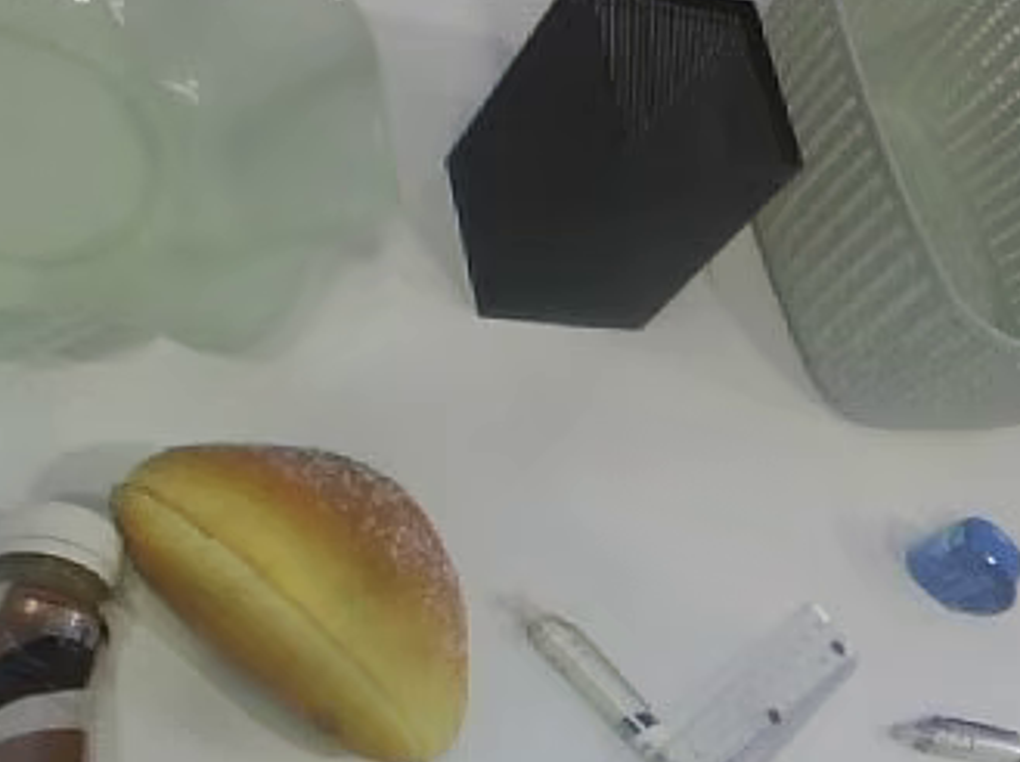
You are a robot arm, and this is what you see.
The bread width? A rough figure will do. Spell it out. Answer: Seven centimetres
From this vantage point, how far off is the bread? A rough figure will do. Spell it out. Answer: Forty-one centimetres
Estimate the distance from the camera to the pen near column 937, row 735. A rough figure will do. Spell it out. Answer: Fifty-six centimetres
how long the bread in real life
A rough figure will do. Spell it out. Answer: Eleven centimetres
